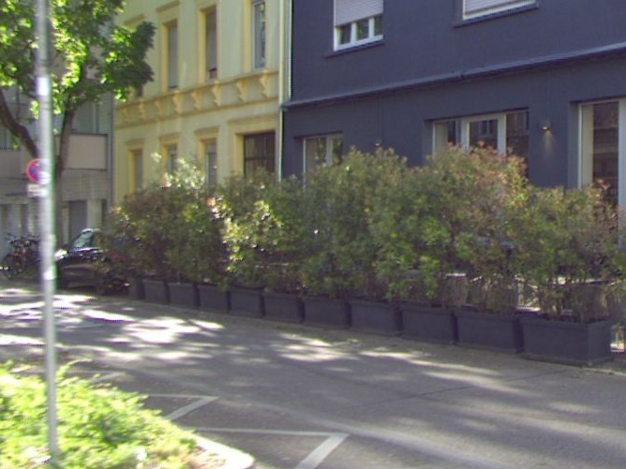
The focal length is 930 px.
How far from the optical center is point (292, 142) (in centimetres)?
2169

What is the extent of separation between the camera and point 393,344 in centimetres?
1135

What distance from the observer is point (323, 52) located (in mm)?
20722

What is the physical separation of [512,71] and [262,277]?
215 inches

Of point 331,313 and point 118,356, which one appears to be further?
point 331,313

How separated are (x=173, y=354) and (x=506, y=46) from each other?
8324 mm

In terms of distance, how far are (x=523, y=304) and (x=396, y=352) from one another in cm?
173

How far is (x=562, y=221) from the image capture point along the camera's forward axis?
9.54 m

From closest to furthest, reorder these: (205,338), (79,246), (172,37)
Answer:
(205,338), (79,246), (172,37)

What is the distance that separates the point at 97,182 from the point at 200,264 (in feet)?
52.5

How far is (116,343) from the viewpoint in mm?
12272

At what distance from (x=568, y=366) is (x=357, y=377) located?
218 centimetres

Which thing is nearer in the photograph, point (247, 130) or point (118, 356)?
point (118, 356)

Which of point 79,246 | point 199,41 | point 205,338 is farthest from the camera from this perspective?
point 199,41

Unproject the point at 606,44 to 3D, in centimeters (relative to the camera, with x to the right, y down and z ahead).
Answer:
(451, -281, 1385)

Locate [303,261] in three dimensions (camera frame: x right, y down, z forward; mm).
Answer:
(-122, 382, 13861)

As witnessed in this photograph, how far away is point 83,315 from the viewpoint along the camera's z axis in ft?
52.4

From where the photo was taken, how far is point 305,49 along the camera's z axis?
21364 mm

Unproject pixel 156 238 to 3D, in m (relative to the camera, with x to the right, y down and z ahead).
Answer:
(-3.03, 0.08, 18.80)

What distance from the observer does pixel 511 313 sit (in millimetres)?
10637

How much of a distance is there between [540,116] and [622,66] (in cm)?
175

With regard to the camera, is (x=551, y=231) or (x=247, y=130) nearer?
(x=551, y=231)

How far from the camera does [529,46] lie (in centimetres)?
1570
